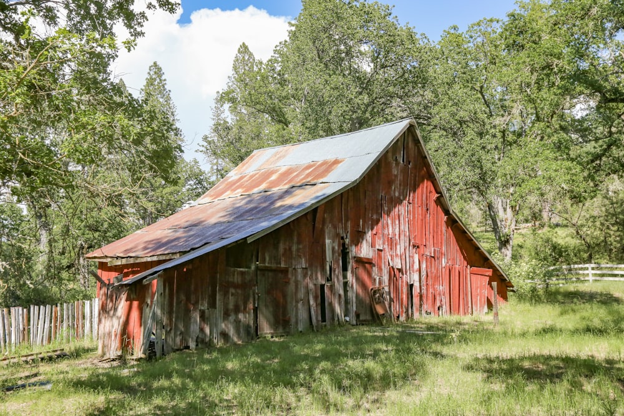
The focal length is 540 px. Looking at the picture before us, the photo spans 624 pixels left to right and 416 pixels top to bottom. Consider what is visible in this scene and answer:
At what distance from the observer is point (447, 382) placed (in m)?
8.14

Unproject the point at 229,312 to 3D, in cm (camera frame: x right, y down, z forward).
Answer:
(-207, 264, 1352)

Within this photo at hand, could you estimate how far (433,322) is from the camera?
57.4 ft

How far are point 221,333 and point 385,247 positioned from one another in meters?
7.04

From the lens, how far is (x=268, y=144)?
4384 centimetres

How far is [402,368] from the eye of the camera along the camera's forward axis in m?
8.99

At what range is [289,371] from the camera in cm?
945

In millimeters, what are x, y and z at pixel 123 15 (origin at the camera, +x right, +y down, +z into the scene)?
(-6802, -6926, 19344)

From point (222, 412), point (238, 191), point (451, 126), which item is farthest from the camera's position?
point (451, 126)

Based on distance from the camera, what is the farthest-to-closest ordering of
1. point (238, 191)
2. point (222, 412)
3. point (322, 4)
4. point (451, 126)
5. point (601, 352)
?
point (322, 4) → point (451, 126) → point (238, 191) → point (601, 352) → point (222, 412)

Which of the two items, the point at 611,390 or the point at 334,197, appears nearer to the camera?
the point at 611,390

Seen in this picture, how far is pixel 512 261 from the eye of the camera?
87.8 feet

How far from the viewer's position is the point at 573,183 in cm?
2567

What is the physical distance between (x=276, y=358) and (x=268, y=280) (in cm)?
385

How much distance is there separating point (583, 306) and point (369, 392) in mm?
13995

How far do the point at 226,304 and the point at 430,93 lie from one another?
2669 centimetres

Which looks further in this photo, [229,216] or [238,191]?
[238,191]

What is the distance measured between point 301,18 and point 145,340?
33166mm

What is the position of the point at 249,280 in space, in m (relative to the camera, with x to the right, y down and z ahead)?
(-1.63, 1.89, 13.98)

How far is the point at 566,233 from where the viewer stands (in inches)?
1526

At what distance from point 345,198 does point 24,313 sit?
10568mm

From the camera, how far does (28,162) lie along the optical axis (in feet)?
30.5

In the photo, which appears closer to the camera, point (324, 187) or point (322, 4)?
point (324, 187)
